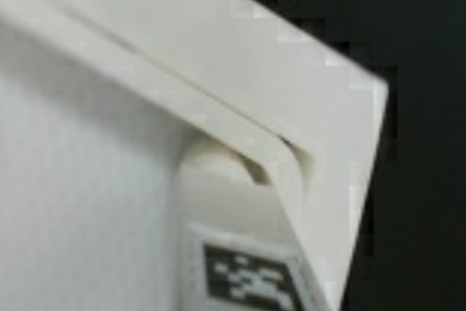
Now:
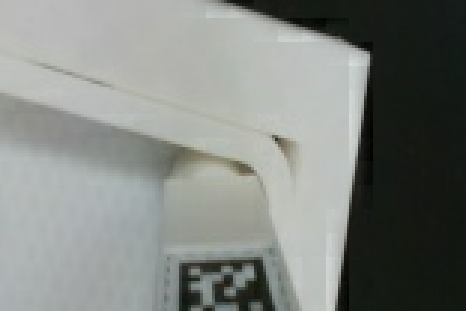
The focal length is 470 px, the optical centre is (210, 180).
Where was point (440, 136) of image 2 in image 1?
[443, 190]
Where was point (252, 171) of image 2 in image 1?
[264, 173]
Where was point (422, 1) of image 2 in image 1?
[437, 55]
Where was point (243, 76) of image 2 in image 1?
[265, 76]
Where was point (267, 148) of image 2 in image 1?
[282, 153]
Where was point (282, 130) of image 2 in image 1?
[299, 140]
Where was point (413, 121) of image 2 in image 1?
[419, 169]
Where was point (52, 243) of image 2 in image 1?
[54, 197]
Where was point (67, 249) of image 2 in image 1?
[68, 207]
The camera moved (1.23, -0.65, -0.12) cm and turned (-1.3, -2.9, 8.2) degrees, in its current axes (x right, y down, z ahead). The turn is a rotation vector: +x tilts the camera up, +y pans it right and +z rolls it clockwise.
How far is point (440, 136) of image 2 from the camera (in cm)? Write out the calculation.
In image 1: (443, 190)
Lens distortion: small, but non-square pixels can throw off triangulation
Estimated depth ≈ 19.5 cm
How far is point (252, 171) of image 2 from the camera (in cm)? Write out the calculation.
In image 1: (264, 173)
Lens distortion: small
Corrected for the turn = (264, 173) rotated by (1.3, 2.9, -8.2) degrees = (286, 153)
Parallax in x = 286 − 252 = 34 px
Pixels from centre = 286 − 210 = 76 px
Depth = (focal length × move right − pixels from centre × move ahead) / parallax = (470 × 1.23 − 76 × (-0.12)) / 34 = (578.1 − (-9.12)) / 34 = 587.22 / 34 = 17.3 cm
